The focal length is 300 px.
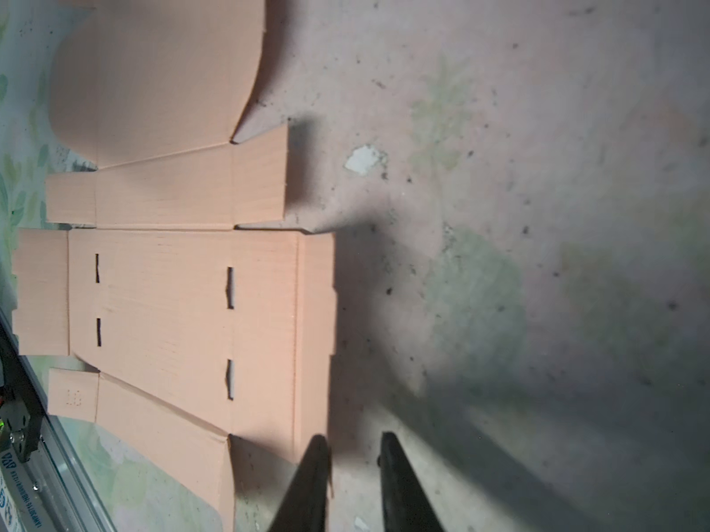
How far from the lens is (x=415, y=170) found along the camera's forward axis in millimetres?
108

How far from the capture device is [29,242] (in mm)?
234

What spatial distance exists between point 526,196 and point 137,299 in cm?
21.9

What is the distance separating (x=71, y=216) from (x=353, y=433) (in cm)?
26.2

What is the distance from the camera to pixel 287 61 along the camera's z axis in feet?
0.44

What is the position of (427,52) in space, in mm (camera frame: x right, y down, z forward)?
(25, -68, 106)

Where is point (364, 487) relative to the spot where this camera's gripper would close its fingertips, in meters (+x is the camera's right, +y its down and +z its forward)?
(0.007, 0.030, 0.027)

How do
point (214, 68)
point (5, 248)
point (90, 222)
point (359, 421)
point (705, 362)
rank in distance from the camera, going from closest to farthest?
point (705, 362) < point (359, 421) < point (214, 68) < point (90, 222) < point (5, 248)

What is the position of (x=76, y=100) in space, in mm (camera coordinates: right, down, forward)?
(-208, -116, 226)

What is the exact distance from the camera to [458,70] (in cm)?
10.2

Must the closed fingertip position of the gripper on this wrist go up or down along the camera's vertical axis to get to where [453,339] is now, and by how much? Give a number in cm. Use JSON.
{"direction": "up", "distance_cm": 3.1}

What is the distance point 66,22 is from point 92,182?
0.406 ft

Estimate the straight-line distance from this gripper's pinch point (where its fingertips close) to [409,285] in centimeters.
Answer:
5.5

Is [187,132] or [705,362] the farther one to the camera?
[187,132]

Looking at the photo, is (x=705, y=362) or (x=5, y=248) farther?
(x=5, y=248)

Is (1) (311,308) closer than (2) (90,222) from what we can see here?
Yes

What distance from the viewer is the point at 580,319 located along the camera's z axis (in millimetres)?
87

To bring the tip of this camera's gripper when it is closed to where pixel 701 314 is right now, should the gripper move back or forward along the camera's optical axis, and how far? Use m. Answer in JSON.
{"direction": "back", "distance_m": 0.017}

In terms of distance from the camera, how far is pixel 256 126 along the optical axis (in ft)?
0.47

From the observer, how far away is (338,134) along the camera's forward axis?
122mm

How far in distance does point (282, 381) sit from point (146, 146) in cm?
15.7

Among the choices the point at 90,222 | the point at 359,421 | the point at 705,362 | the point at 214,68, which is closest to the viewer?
the point at 705,362

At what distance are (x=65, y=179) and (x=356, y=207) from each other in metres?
0.26

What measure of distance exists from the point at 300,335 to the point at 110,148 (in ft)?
0.63

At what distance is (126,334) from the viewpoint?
199mm

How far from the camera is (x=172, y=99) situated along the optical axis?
170 millimetres

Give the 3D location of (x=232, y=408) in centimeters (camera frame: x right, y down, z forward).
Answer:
(-6.3, 7.0, 15.2)
